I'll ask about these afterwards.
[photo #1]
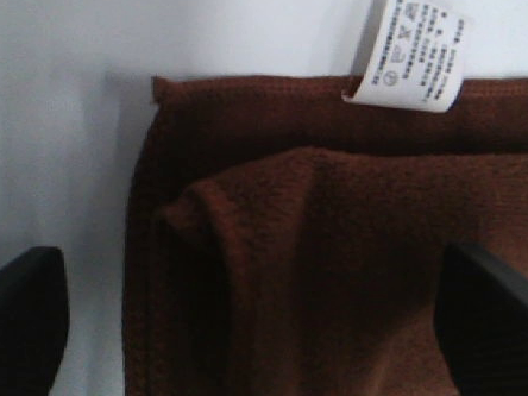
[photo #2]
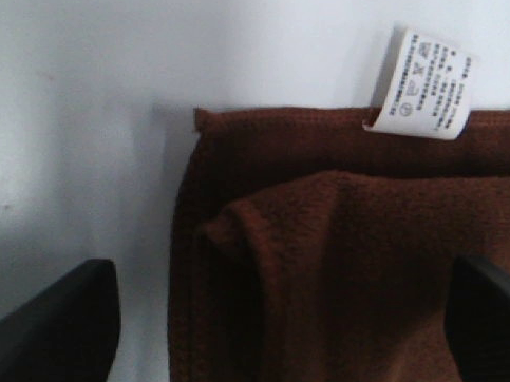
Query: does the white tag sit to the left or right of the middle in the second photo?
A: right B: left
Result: A
